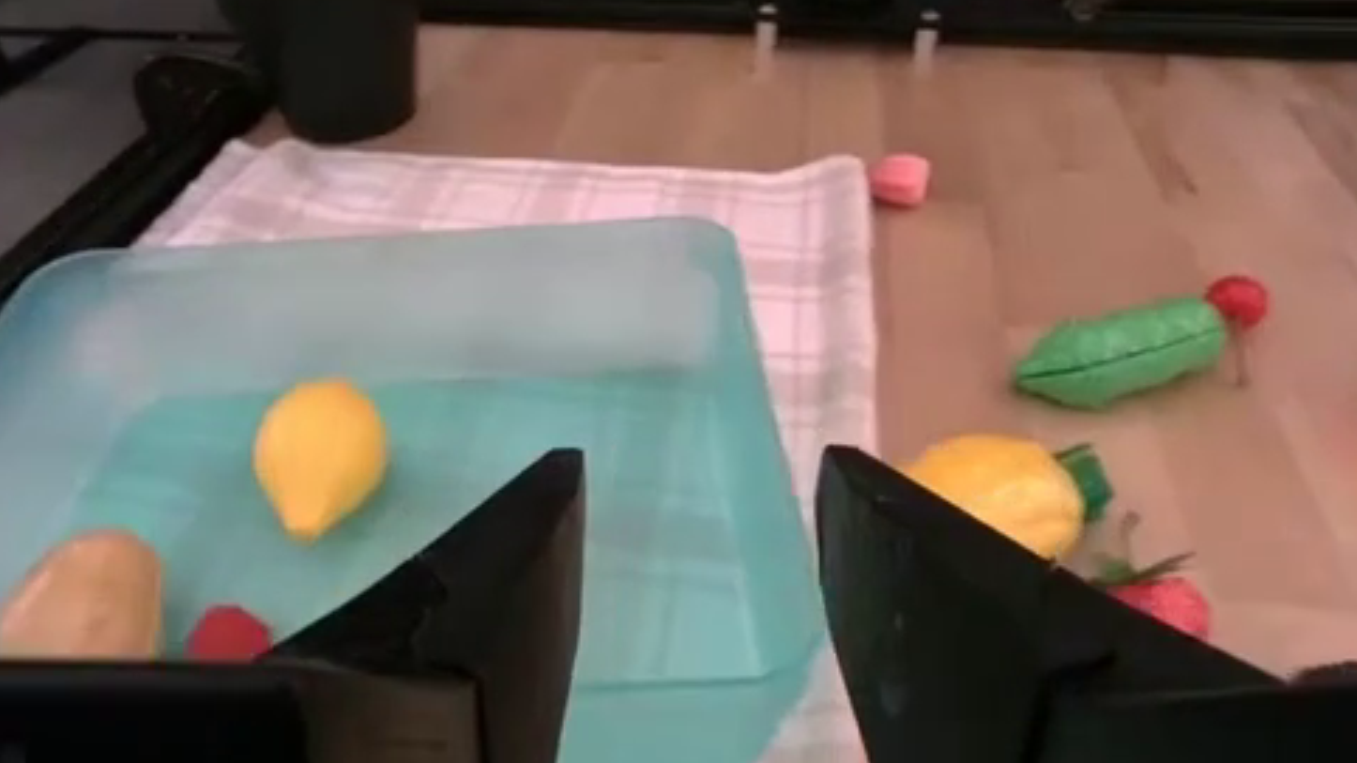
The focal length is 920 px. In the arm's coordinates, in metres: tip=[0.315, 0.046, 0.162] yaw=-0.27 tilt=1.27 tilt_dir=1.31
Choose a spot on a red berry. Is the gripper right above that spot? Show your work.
Red berry: at (226, 637)
Spot straight below the gripper: below the image
Gap right in the image ~ -0.126 m
Gap up in the image ~ 0.077 m
Image right, in the arm's axes = (cos(yaw), sin(yaw)) = (cos(-0.27), sin(-0.27)) = (0.964, -0.267)
Image up, in the arm's axes = (-sin(yaw), cos(yaw)) = (0.267, 0.964)
Move = gap right * image right + gap up * image up = -0.126 * (0.964, -0.267) + 0.077 * (0.267, 0.964) = (-0.101, 0.108) m
New position = tip + move = (0.315, 0.046) + (-0.101, 0.108) = (0.214, 0.154) m
Length of the move = sqrt((-0.101)**2 + 0.108**2) = 0.148 m
Lined up (within 0.02 m)? 0.148 >= 0.02, so no
